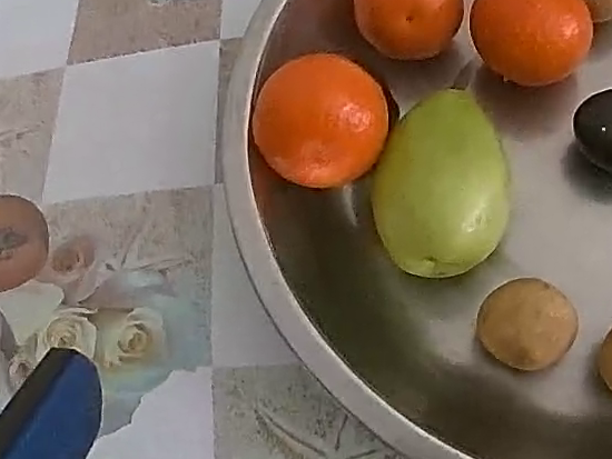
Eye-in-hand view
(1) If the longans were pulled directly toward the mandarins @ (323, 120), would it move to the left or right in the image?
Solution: Left.
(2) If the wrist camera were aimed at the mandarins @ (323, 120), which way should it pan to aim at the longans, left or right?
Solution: Right.
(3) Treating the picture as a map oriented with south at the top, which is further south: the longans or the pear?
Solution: The pear.
